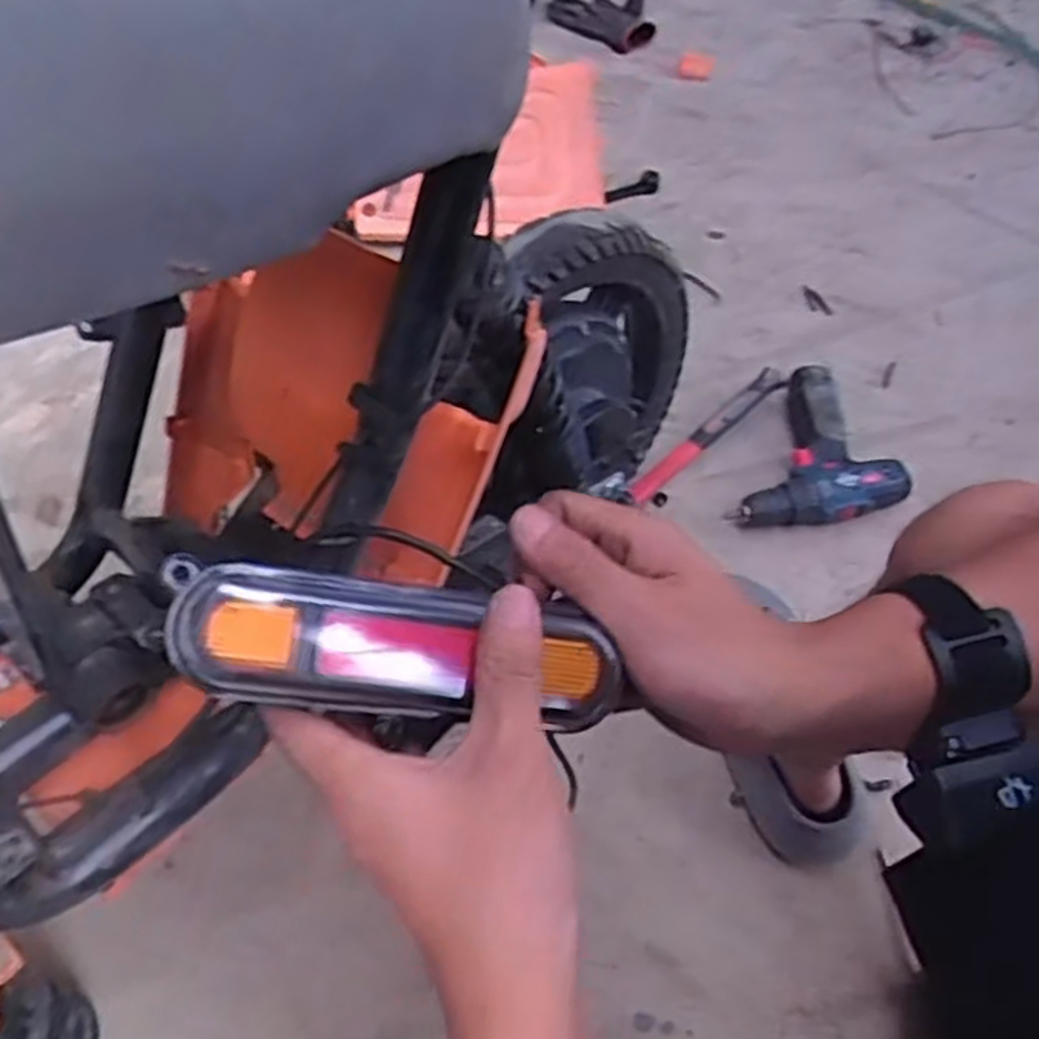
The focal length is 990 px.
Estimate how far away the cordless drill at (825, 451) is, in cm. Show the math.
Endpoints: (745, 496), (909, 495)
Physical span ~ 18.2 cm
Span in pixels = sqrt((909 - 745)**2 + (496 - 495)**2) = 164 px
Distance from the camera = focal length * physical span / span in pixels = 990 * 18.2 / 164 = 109.9 cm
